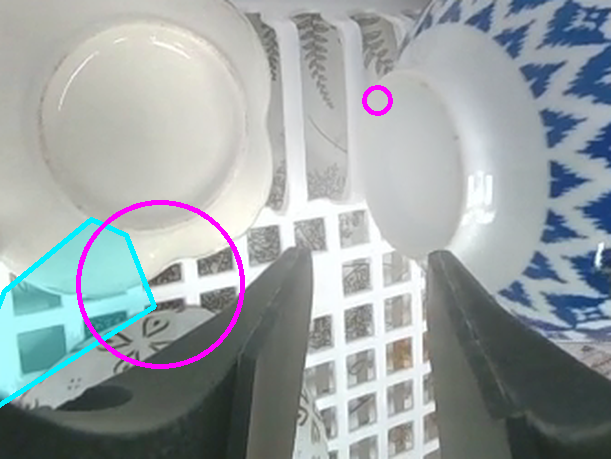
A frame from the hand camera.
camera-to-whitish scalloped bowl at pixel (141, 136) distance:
19.3 cm
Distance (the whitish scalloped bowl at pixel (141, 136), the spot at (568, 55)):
11.1 cm
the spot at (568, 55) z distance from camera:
15.9 cm
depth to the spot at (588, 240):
16.1 cm
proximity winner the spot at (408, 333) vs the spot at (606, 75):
The spot at (606, 75)
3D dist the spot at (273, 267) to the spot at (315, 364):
16.5 cm
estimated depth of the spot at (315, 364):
29.2 cm
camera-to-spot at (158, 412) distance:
7.2 cm
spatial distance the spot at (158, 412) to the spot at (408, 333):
24.8 cm
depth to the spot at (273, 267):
13.3 cm
